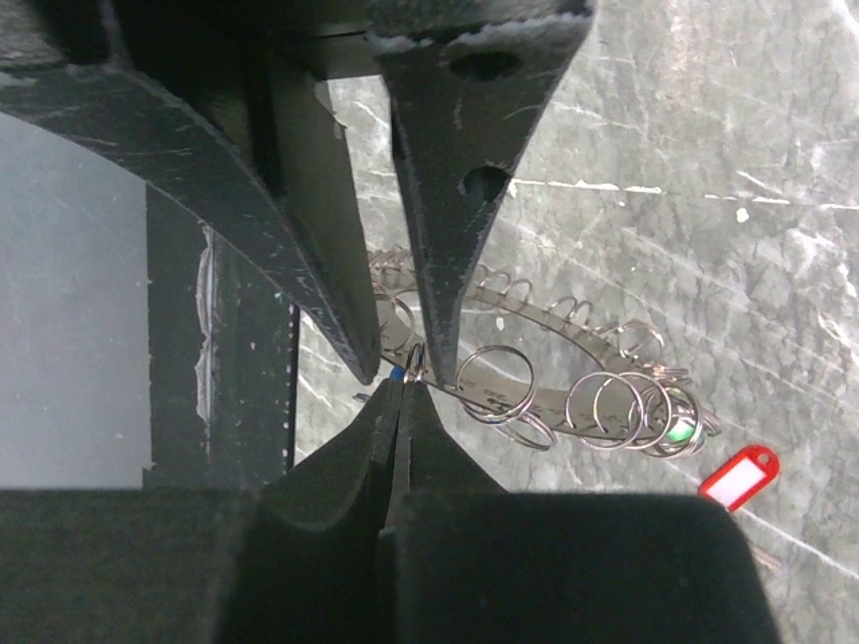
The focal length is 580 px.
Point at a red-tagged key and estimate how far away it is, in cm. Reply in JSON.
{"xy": [748, 472], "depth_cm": 32.4}
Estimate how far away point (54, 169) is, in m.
0.42
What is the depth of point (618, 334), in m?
0.33
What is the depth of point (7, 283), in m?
0.46
